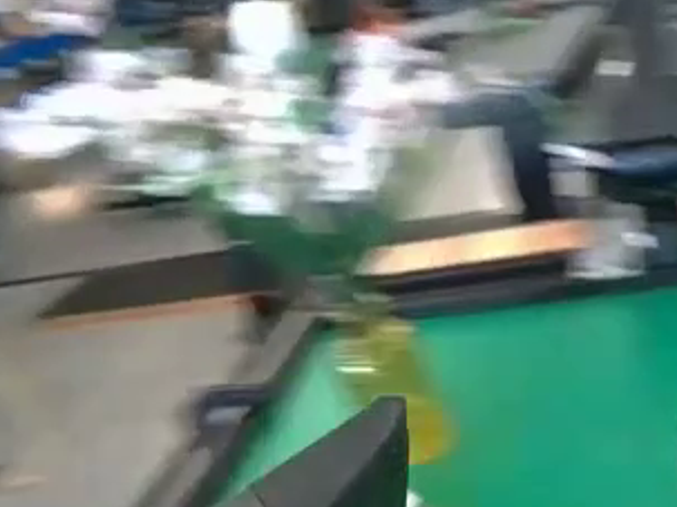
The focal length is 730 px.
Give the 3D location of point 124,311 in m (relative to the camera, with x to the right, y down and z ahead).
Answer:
(-0.909, 0.262, 3.391)

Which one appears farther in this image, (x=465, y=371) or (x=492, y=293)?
(x=492, y=293)

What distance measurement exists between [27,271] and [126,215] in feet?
2.08

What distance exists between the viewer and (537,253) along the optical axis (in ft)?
2.42

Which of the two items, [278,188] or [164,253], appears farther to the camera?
[164,253]

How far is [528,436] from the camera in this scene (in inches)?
20.35

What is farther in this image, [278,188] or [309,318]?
[309,318]

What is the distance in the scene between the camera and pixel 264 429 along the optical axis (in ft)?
2.13

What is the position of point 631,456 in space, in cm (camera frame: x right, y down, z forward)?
(19.8, 13.9, 45.9)

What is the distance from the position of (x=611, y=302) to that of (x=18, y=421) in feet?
8.56

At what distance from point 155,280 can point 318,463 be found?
3612mm

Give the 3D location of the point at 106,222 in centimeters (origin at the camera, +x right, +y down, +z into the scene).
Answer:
(-133.5, -17.3, 465.5)

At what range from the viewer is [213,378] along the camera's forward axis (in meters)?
2.60

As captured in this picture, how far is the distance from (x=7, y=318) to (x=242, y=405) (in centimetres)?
341.9

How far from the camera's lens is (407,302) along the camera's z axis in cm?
74.2

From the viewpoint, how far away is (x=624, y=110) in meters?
0.60

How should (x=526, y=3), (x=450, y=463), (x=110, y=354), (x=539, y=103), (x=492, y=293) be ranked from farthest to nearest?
(x=110, y=354) → (x=526, y=3) → (x=539, y=103) → (x=492, y=293) → (x=450, y=463)

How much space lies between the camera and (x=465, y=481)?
499mm

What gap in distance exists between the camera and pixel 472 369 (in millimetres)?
617

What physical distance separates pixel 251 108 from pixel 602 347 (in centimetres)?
34.3

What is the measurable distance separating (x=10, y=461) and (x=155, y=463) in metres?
0.60

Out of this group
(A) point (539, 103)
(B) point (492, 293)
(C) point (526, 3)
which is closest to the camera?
(B) point (492, 293)

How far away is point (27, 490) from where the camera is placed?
7.749ft
